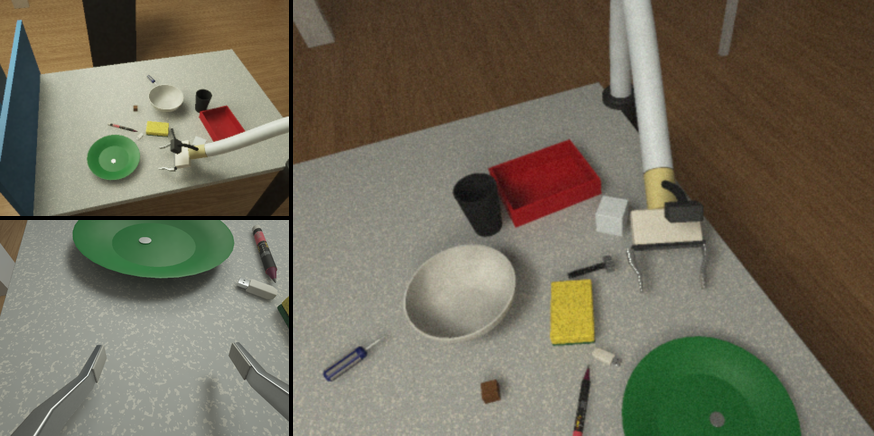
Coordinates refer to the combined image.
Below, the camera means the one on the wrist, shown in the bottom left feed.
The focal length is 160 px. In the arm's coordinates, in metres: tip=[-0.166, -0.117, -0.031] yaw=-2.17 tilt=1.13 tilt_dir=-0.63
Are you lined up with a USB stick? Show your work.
USB stick: pixel (257, 288)
Where the gripper would land, going straight down: (165, 361)
Error right in the image ≈ 0.108 m
Error up in the image ≈ 0.082 m
Image right, in the arm's axes = (cos(yaw), sin(yaw)) = (cos(-2.17), sin(-2.17)) = (-0.564, -0.826)
Image up, in the arm's axes = (-sin(yaw), cos(yaw)) = (0.826, -0.564)
Move = error right × image right + error up × image up = 0.108 × (-0.564, -0.826) + 0.082 × (0.826, -0.564) = (0.007, -0.135) m
Target = tip + move = (-0.166, -0.117) + (0.007, -0.135) = (-0.159, -0.252) m
Length of the move = √(0.007² + (-0.135)²) = 0.135 m
Lined up (within 0.02 m)? 0.135 ≥ 0.02, so no
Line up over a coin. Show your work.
Coin: pixel (145, 240)
Where the gripper would land, going straight down: (165, 361)
Error right in the image ≈ -0.019 m
Error up in the image ≈ 0.183 m
Image right, in the arm's axes = (cos(yaw), sin(yaw)) = (cos(-2.17), sin(-2.17)) = (-0.564, -0.826)
Image up, in the arm's axes = (-sin(yaw), cos(yaw)) = (0.826, -0.564)
Move = error right × image right + error up × image up = -0.019 × (-0.564, -0.826) + 0.183 × (0.826, -0.564) = (0.162, -0.088) m
Target = tip + move = (-0.166, -0.117) + (0.162, -0.088) = (-0.004, -0.205) m
Length of the move = √(0.162² + (-0.088)²) = 0.184 m
Lined up before moving (within 0.02 m)? 0.184 ≥ 0.02, so no
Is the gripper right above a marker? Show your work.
Marker: pixel (265, 252)
Where the gripper would land, going straight down: (165, 361)
Error right in the image ≈ 0.148 m
Error up in the image ≈ 0.154 m
Image right, in the arm's axes = (cos(yaw), sin(yaw)) = (cos(-2.17), sin(-2.17)) = (-0.564, -0.826)
Image up, in the arm's axes = (-sin(yaw), cos(yaw)) = (0.826, -0.564)
Move = error right × image right + error up × image up = 0.148 × (-0.564, -0.826) + 0.154 × (0.826, -0.564) = (0.044, -0.209) m
Target = tip + move = (-0.166, -0.117) + (0.044, -0.209) = (-0.122, -0.326) m
Length of the move = √(0.044² + (-0.209)²) = 0.214 m
Lined up (within 0.02 m)? 0.214 ≥ 0.02, so no
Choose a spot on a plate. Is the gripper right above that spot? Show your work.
Plate: pixel (169, 232)
Where the gripper would land, going straight down: (165, 361)
Error right in the image ≈ 0.019 m
Error up in the image ≈ 0.217 m
Image right, in the arm's axes = (cos(yaw), sin(yaw)) = (cos(-2.17), sin(-2.17)) = (-0.564, -0.826)
Image up, in the arm's axes = (-sin(yaw), cos(yaw)) = (0.826, -0.564)
Move = error right × image right + error up × image up = 0.019 × (-0.564, -0.826) + 0.217 × (0.826, -0.564) = (0.169, -0.138) m
Target = tip + move = (-0.166, -0.117) + (0.169, -0.138) = (0.003, -0.255) m
Length of the move = √(0.169² + (-0.138)²) = 0.218 m
Lined up (within 0.02 m)? 0.218 ≥ 0.02, so no
